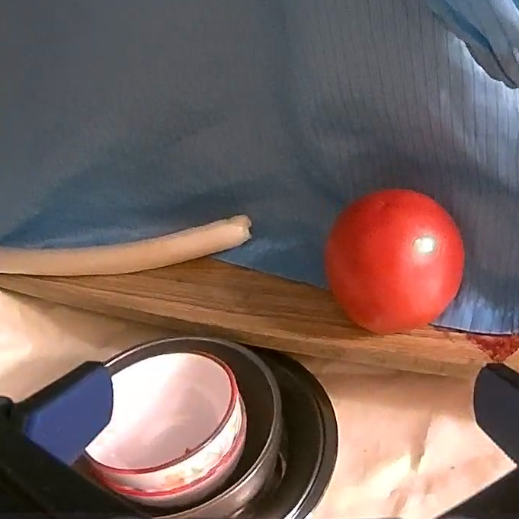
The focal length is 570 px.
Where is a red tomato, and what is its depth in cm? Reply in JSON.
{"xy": [394, 263], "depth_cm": 25.1}
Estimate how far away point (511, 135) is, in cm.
24.6
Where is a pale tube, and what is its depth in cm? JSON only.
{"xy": [112, 255], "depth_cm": 36.1}
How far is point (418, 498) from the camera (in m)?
0.257
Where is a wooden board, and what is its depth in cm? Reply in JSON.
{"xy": [257, 312], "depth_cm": 31.3}
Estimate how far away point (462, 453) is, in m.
0.274
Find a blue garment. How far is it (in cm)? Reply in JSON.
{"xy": [165, 23], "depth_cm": 30.2}
